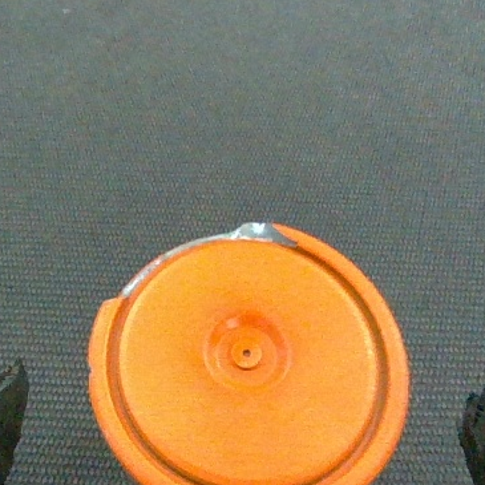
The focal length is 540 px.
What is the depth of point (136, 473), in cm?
7.1
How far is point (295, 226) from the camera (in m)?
0.188
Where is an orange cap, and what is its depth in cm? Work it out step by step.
Pixel: (250, 366)
Opposite edges: (113, 450), (390, 312)
Apparent size = √((390 − 113)² + (450 − 312)²) = 309 px
Actual size ≈ 4.5 cm
Distance = focal length × actual size ÷ apparent size = 540 × 4.5 ÷ 309 = 7.9 cm
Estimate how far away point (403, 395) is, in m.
0.077
